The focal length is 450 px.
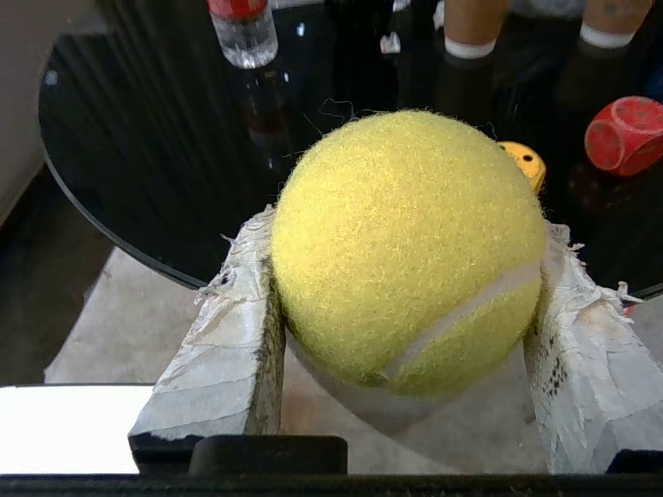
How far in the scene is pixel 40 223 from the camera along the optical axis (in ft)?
3.37

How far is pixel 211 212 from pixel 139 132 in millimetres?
153

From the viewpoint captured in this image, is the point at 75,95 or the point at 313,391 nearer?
the point at 75,95

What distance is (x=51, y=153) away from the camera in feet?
1.56

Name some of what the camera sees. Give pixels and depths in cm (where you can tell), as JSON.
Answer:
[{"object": "red die", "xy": [629, 134], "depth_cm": 34.1}, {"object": "yellow die", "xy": [525, 163]}, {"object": "fuzzy yellow-green tennis ball", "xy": [402, 235]}]

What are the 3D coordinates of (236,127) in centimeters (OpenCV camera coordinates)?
(-9.8, -12.5, 46.8)

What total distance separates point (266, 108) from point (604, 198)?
342 millimetres

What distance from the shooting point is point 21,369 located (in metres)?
0.83

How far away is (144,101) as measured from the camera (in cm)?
51.0

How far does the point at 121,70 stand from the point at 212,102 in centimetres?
14.5

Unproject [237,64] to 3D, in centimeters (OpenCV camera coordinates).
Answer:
(-11.0, -21.5, 52.7)

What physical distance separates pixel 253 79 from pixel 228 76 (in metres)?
0.03

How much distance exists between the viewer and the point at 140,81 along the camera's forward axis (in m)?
0.53

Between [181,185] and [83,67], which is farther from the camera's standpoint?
[83,67]

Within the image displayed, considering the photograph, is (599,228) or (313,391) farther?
(313,391)

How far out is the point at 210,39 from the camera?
57.2 centimetres

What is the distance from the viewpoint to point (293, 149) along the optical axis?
0.44 m

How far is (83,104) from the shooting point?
1.701 ft
